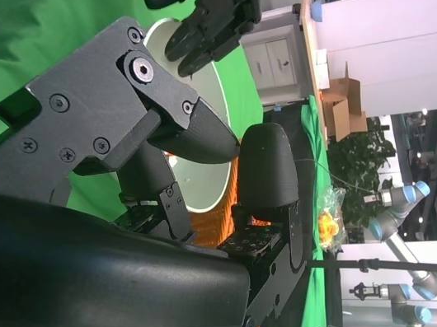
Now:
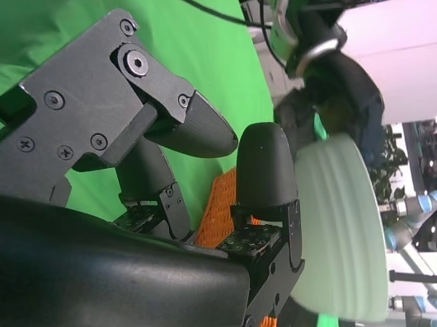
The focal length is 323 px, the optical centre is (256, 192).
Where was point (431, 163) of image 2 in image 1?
[419, 155]
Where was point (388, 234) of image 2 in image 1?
[375, 224]
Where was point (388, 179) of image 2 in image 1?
[376, 170]
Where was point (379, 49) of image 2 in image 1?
[366, 41]
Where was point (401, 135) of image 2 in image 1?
[389, 127]
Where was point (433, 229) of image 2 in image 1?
[420, 220]
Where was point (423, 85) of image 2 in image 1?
[409, 77]
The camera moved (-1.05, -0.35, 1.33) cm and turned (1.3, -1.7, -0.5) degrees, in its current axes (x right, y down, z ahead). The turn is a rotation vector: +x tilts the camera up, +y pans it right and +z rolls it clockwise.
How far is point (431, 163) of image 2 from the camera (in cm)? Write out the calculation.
In image 1: (419, 155)
Lens distortion: small
Without the rotation = (419, 155) rotated by (-1.3, 1.7, 0.5) degrees = (431, 163)
Shift in x = 431 - 431 = 0 px, too small to triangulate
Depth ≈ 568.2 cm
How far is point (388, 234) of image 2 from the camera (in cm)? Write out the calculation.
In image 1: (375, 224)
Lens distortion: small
Without the rotation = (375, 224) rotated by (-1.3, 1.7, 0.5) degrees = (386, 233)
Shift in x = 386 - 388 = -2 px, too small to triangulate
Depth ≈ 171.5 cm
